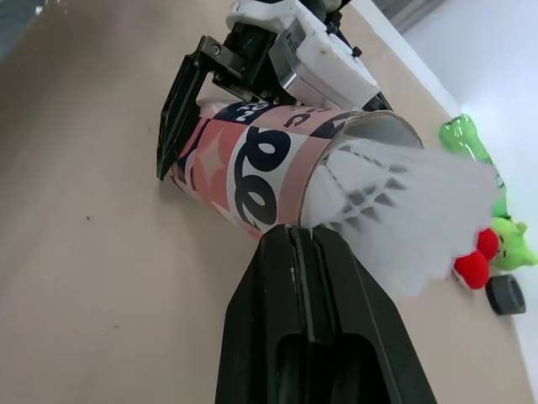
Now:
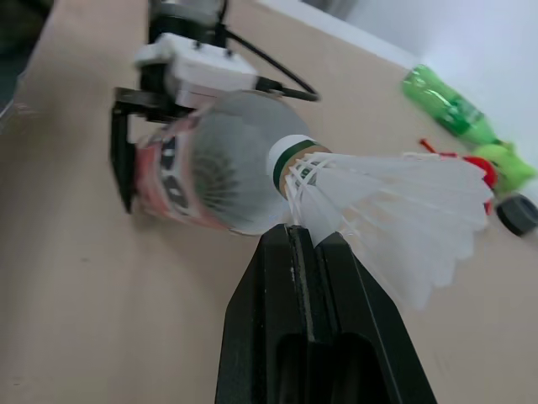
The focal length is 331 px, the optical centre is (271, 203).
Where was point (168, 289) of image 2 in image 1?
[174, 280]
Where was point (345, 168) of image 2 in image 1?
moved
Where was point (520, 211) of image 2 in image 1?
[508, 292]
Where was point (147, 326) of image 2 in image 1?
[141, 319]
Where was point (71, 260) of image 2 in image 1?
[76, 214]
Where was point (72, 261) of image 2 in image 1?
[77, 215]
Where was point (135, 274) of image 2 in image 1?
[143, 253]
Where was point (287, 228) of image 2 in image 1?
on the gripper
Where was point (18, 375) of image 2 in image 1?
out of view
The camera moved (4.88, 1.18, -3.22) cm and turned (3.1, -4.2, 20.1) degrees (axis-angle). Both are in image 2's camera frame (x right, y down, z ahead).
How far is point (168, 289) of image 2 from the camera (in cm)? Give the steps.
Same point in image 1: (174, 280)
Lens distortion: small
Without the rotation = (174, 280) rotated by (-3.1, 4.2, -20.1) degrees = (233, 322)
Parallax in x = 233 - 168 = 65 px
Pixels from centre = 233 - 271 = -38 px
Depth = (focal length * move right - pixels from centre * move ahead) / parallax = (331 * 4.88 - (-38) * (-3.22)) / 65 = (1615.28 - 122.36) / 65 = 1492.92 / 65 = 23.0 cm
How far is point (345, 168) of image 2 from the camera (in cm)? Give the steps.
Same point in image 1: it moved, so can't triangulate
Depth by eye ~ 9.8 cm
